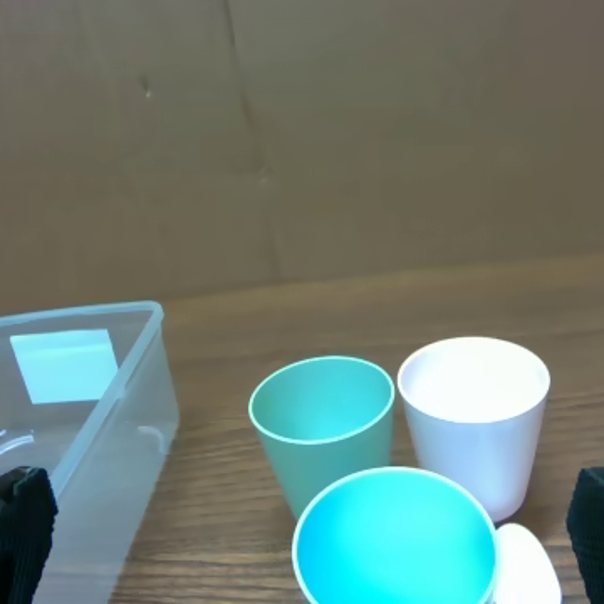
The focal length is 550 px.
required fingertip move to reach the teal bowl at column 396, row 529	right 41 mm, down 121 mm, forward 105 mm
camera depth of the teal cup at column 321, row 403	332 mm
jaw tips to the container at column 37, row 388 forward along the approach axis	288 mm
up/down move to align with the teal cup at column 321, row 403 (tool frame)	down 124 mm
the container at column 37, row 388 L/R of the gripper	left
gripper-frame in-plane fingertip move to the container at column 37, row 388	left 213 mm, down 171 mm
